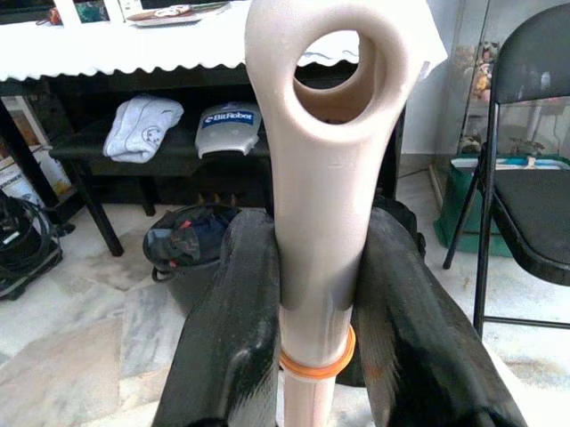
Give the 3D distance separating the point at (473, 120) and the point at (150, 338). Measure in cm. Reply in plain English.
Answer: As the crow flies, the point at (473, 120) to the point at (150, 338) is 122.7 centimeters.
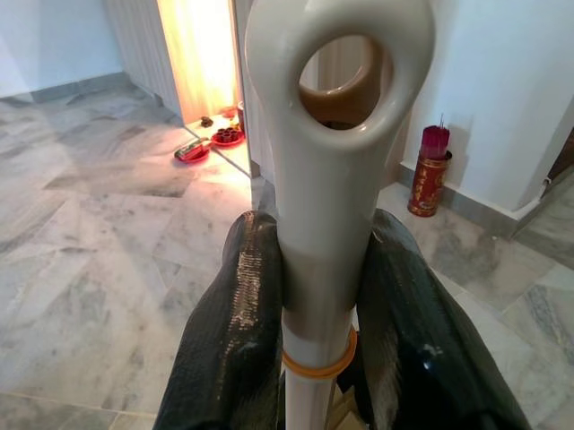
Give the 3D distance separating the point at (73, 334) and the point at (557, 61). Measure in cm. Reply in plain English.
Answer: As the crow flies, the point at (73, 334) to the point at (557, 61) is 134.6 centimeters.
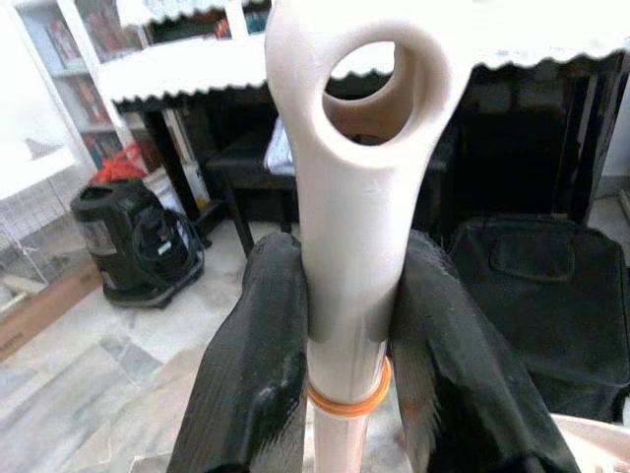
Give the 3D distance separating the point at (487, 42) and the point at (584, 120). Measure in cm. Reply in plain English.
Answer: As the crow flies, the point at (487, 42) to the point at (584, 120) is 39.8 centimeters.
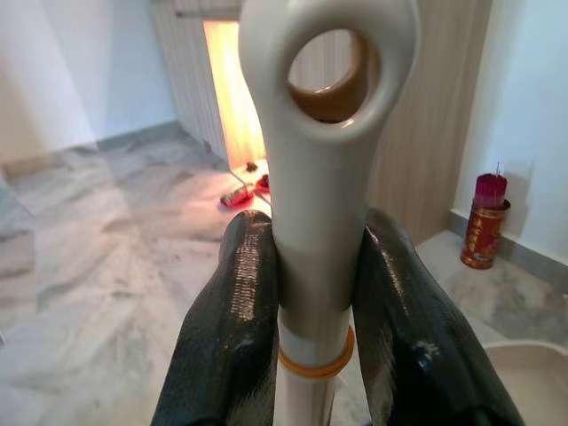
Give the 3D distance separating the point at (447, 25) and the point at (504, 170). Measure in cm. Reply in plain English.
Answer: As the crow flies, the point at (447, 25) to the point at (504, 170) is 45.5 centimeters.
